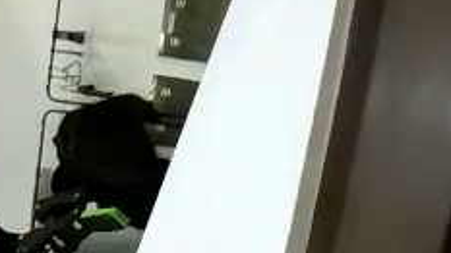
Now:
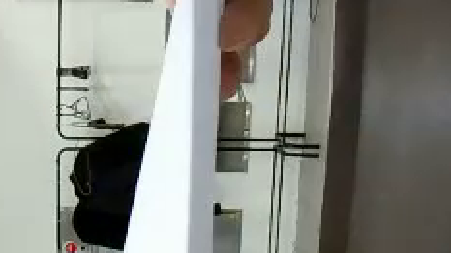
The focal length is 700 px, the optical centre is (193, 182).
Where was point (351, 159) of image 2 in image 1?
[357, 115]
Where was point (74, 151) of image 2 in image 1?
[60, 114]
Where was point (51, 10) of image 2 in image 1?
out of view
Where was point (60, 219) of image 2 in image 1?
[39, 179]
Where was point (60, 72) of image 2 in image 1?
[56, 35]
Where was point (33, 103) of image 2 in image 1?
[25, 62]
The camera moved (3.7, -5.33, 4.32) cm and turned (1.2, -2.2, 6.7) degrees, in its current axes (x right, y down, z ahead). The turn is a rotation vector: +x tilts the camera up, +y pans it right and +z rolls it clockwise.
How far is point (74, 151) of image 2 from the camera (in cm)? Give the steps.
Match in image 1: (60, 114)
Lens distortion: small
Corrected for the turn = (60, 114) rotated by (-1.2, 2.2, -6.7) degrees = (82, 143)
Shift in x = 82 − 74 = 8 px, too small to triangulate
Depth by eye ≈ 428.9 cm
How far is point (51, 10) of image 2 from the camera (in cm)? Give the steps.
Match in image 1: out of view, so can't triangulate
Depth by eye ≈ 408.8 cm
